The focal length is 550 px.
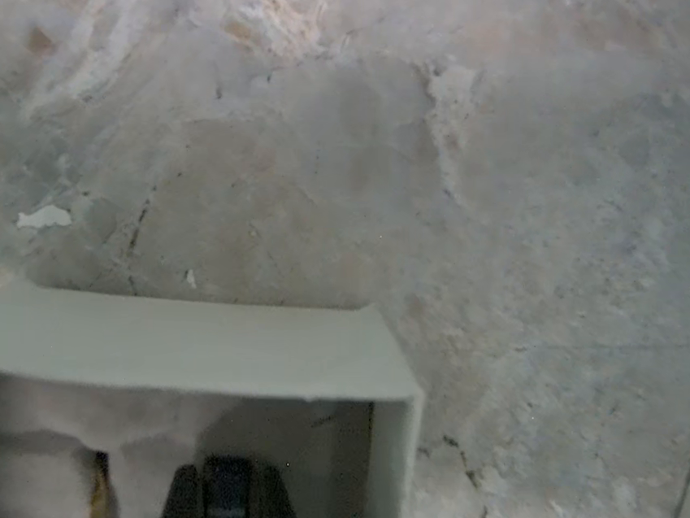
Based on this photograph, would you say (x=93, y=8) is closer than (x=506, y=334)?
Yes

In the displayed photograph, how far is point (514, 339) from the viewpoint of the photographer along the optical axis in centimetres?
11.7

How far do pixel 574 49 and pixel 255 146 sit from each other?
5.9 cm

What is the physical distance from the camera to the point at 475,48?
4.10 inches

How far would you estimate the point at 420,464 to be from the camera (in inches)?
4.72

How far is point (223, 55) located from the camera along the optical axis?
3.87 inches

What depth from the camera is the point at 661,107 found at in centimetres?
11.1

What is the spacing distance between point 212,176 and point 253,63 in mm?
22

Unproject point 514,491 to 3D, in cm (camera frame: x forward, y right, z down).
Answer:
(12.3, 3.1, 4.1)

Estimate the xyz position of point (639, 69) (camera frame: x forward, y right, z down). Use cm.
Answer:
(10.9, 5.0, -3.2)

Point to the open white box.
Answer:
(150, 340)

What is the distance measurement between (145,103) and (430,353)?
0.07m

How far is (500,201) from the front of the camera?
0.11 metres

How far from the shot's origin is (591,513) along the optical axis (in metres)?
0.13

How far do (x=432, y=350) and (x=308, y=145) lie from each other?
44mm

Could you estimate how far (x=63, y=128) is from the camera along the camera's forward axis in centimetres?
9.7
